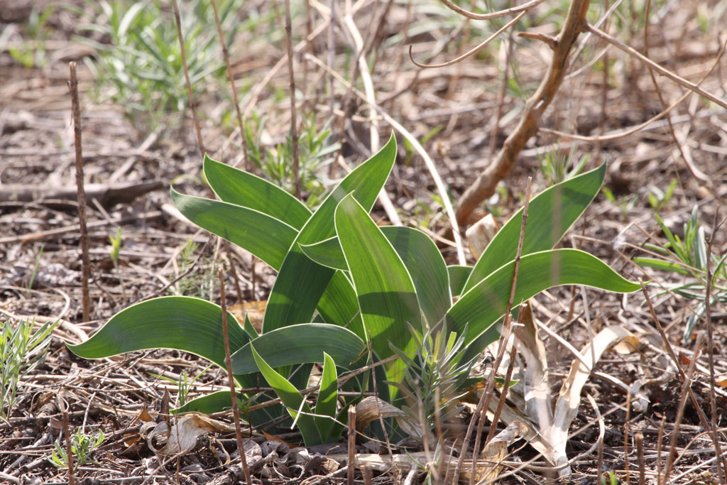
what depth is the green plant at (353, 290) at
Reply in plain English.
The camera is separated from the green plant at (353, 290) by 65.3 centimeters.

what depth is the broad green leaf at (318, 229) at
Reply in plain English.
The camera is separated from the broad green leaf at (318, 229) by 62.6 centimeters.

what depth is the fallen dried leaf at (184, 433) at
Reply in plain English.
The camera is separated from the fallen dried leaf at (184, 433) by 64.1 centimeters.

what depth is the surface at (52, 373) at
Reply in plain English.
The camera is separated from the surface at (52, 373) by 74.2 centimeters.

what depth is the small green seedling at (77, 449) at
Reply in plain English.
The camera is separated from the small green seedling at (77, 449) by 60.2 centimeters.

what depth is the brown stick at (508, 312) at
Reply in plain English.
The camera is separated from the brown stick at (508, 312) by 56.1 centimeters.

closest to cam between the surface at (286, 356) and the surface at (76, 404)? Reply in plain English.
Between the surface at (286, 356) and the surface at (76, 404), the lens is nearest to the surface at (286, 356).

